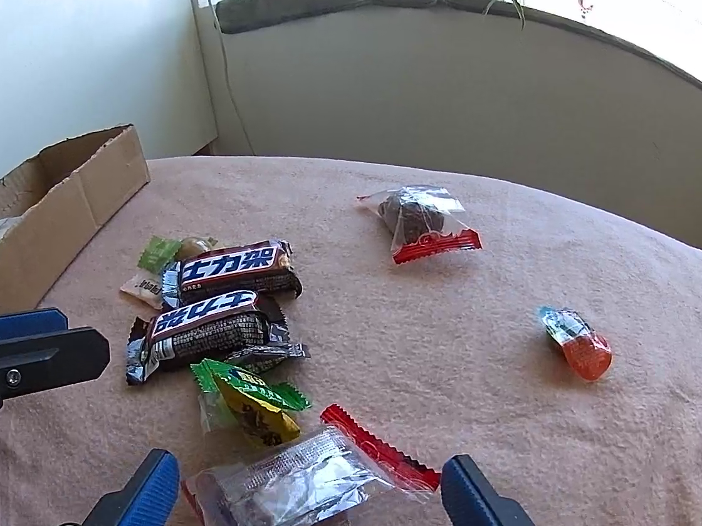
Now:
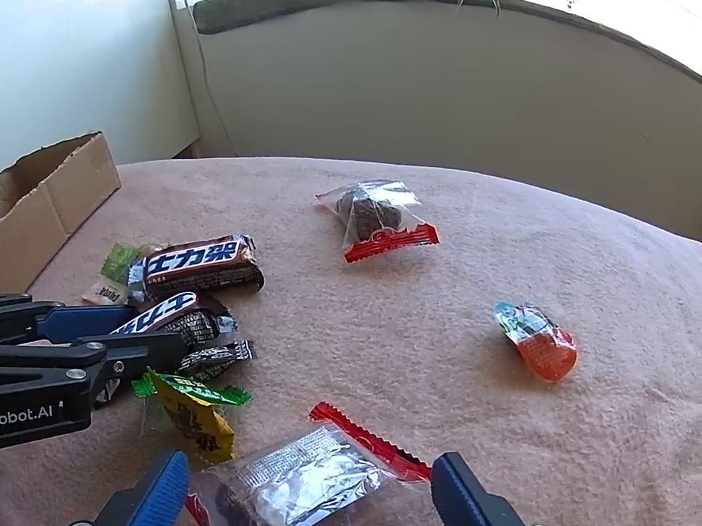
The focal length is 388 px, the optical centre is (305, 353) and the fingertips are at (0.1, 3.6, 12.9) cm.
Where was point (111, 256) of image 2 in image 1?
[150, 249]
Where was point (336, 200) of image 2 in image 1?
[379, 202]
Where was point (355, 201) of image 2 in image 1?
[403, 205]
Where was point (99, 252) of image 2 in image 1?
[133, 245]
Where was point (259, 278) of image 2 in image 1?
[295, 285]
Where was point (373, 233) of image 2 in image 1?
[421, 237]
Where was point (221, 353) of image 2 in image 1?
[273, 349]
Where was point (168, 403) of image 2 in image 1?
[229, 401]
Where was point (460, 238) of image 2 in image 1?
[498, 245]
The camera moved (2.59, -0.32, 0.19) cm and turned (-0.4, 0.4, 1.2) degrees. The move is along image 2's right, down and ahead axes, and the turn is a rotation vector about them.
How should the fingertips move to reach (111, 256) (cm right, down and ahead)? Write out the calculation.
In image 1: (150, 249)
Lens distortion: too large to triangulate
Depth ≈ 24.0 cm
Right of the camera ≈ -13.5 cm
Down from the camera ≈ -6.8 cm
From the fingertips = (right, down, depth) - fingertips = (-13.5, -6.8, 24.0) - (0.1, 3.6, 12.9) = (-13.6, -10.4, 11.1) cm
If I closed now, would that point be between the fingertips? no
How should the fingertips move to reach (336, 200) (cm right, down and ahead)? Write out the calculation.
In image 1: (379, 202)
Lens distortion: too large to triangulate
Depth ≈ 24.3 cm
Right of the camera ≈ 2.1 cm
Down from the camera ≈ -10.2 cm
From the fingertips = (right, down, depth) - fingertips = (2.1, -10.2, 24.3) - (0.1, 3.6, 12.9) = (2.0, -13.8, 11.4) cm
If I closed now, would that point be between the fingertips? no
